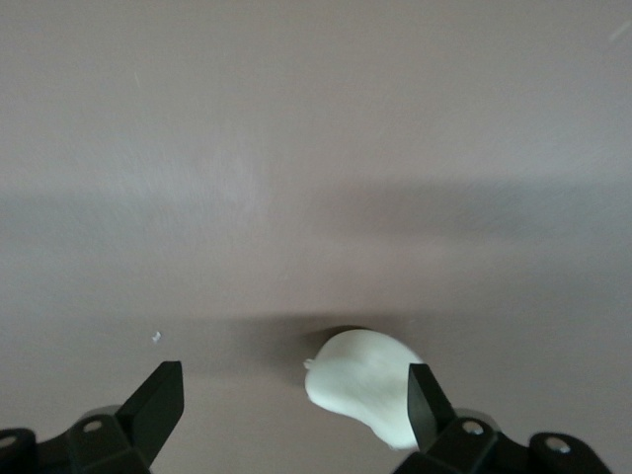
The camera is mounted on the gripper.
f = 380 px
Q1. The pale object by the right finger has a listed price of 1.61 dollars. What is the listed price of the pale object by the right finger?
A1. 1.61 dollars

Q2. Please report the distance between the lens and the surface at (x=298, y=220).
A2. ~20.8 cm.

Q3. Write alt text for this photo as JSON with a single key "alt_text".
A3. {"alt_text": "Two black gripper fingers over a plain grey surface, with a smooth whitish object beside the right finger."}

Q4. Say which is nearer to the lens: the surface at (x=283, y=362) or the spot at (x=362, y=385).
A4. The spot at (x=362, y=385).

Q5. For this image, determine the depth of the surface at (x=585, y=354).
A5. ~21.1 cm.

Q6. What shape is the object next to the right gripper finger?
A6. It is a smooth, rounded, lopsided blob with a small nub on its left side.

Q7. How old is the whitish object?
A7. Can't tell from the photo.

